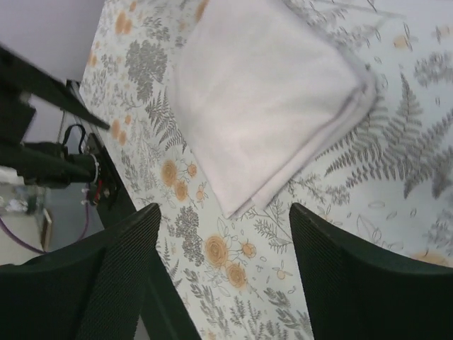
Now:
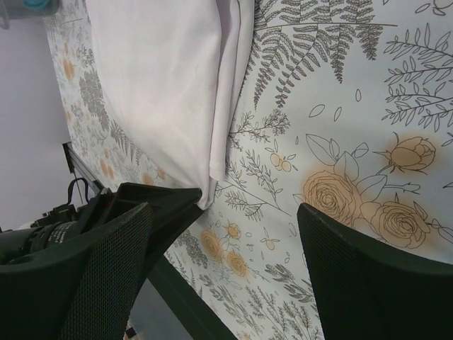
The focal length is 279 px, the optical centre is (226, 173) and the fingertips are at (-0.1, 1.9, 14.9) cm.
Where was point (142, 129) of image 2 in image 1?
[204, 132]
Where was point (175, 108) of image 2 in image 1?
[249, 134]
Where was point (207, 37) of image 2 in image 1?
[322, 112]
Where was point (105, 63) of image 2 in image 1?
[196, 58]
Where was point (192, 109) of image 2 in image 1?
[269, 147]
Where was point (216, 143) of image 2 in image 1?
[277, 182]
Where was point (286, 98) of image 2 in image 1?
[356, 184]
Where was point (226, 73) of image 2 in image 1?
[318, 142]
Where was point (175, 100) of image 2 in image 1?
[253, 130]
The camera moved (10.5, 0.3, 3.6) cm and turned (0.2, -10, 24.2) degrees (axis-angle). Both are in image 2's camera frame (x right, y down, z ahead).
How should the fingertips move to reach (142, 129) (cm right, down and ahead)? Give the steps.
In image 1: (204, 132)
Lens distortion: small
With the camera's turn undone = (204, 132) rotated by (-0.2, 10, -24.2) degrees = (237, 136)
Disparity in x = 237 - 142 = 95 px
Pixels from centre = 237 - 226 = 11 px
Depth = (focal length * move right - pixels from centre * move ahead) / disparity = (279 * 10.5 - 11 * 3.6) / 95 = (2929.5 - 39.6) / 95 = 2889.9 / 95 = 30.4 cm
Right of the camera = (x - centre x) * depth / focal length = (142 - 226) * 30.4 / 279 = -9.2 cm
Down from the camera = (y - centre y) * depth / focal length = (129 - 173) * 30.4 / 279 = -4.8 cm
Offset = (right, down, depth) - fingertips = (-9.2, -4.8, 30.4) - (-0.1, 1.9, 14.9) = (-9.1, -6.7, 15.5) cm
Between the fingers? no
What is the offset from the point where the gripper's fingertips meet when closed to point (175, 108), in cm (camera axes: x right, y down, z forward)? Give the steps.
In image 1: (249, 134)
Lens distortion: small
With the camera's turn undone = (249, 134) rotated by (-0.2, 10, -24.2) degrees = (279, 118)
Disparity in x = 279 - 175 = 104 px
Pixels from centre = 279 - 226 = 53 px
Depth = (focal length * move right - pixels from centre * move ahead) / disparity = (279 * 10.5 - 53 * 3.6) / 104 = (2929.5 - 190.8) / 104 = 2738.7 / 104 = 26.3 cm
Right of the camera = (x - centre x) * depth / focal length = (175 - 226) * 26.3 / 279 = -4.8 cm
Down from the camera = (y - centre y) * depth / focal length = (108 - 173) * 26.3 / 279 = -6.1 cm
Offset = (right, down, depth) - fingertips = (-4.8, -6.1, 26.3) - (-0.1, 1.9, 14.9) = (-4.7, -8.0, 11.4) cm
Between the fingers? no
